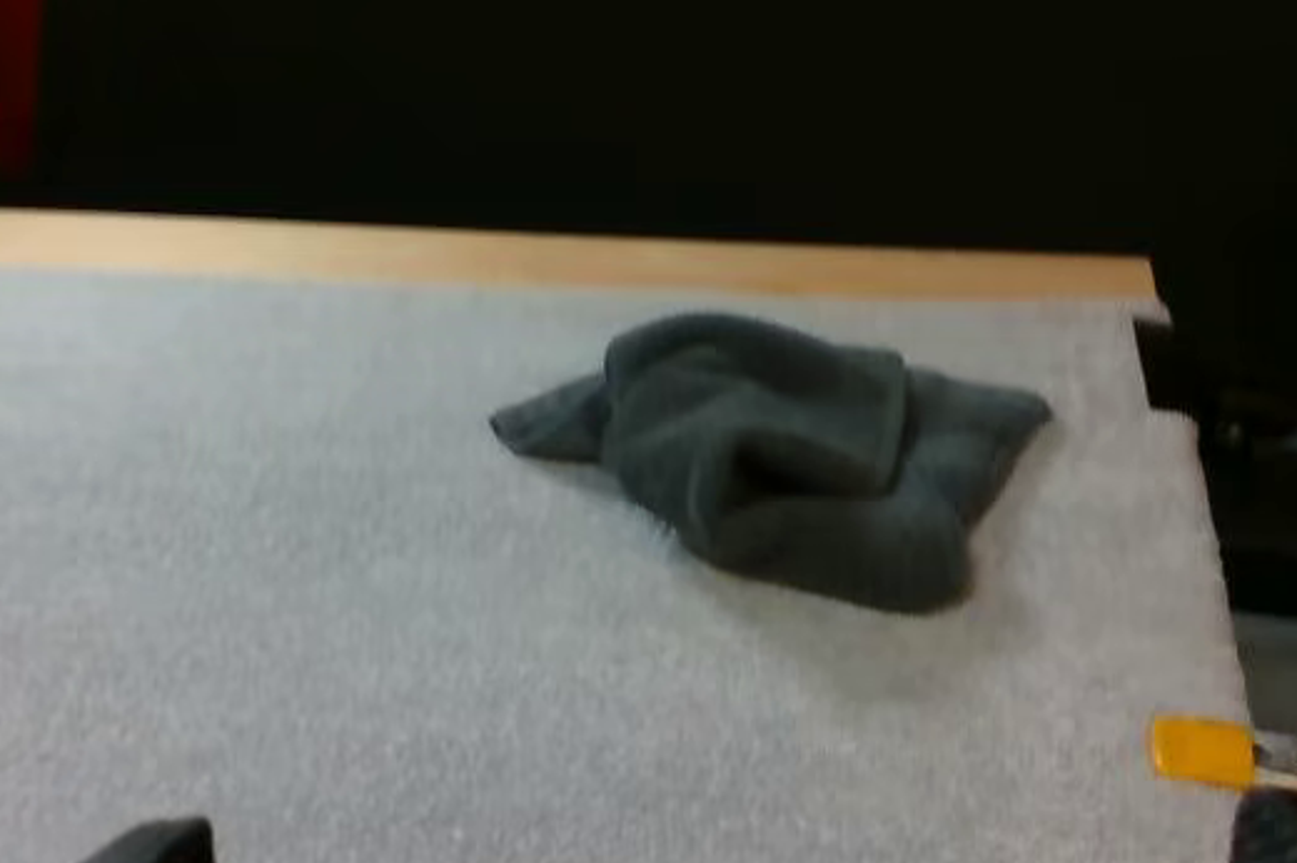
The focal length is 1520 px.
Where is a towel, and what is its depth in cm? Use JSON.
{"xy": [811, 465], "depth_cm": 60.4}
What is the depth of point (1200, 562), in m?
0.622
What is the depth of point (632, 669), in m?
0.583
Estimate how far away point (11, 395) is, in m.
0.727
